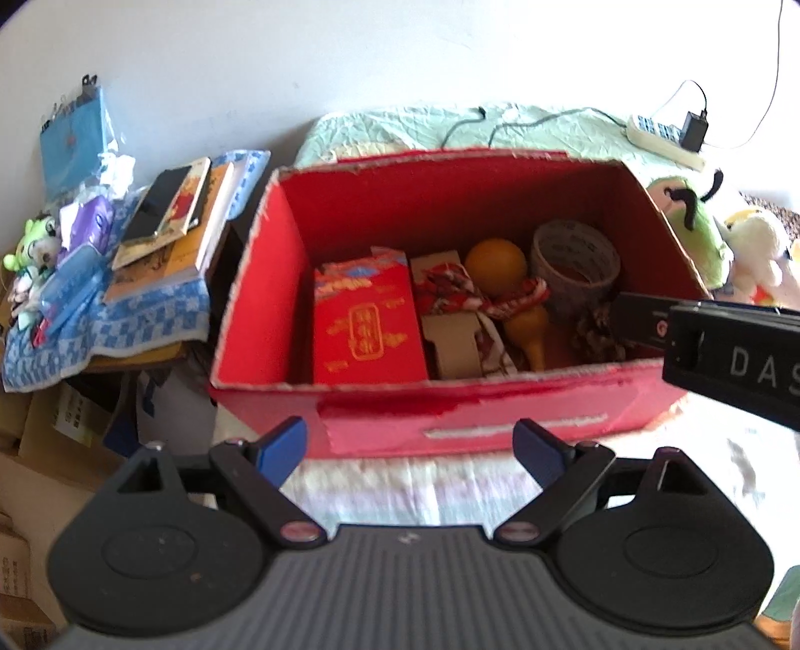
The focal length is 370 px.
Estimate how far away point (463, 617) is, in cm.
4.0
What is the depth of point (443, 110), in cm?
57.3
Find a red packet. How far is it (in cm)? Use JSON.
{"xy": [367, 329], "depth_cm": 27.9}
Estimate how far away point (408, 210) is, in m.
0.302
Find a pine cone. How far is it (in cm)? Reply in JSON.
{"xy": [594, 332], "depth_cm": 27.2}
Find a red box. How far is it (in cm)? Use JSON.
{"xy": [280, 279], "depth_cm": 27.1}
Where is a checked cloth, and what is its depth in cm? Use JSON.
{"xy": [125, 325], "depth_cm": 38.8}
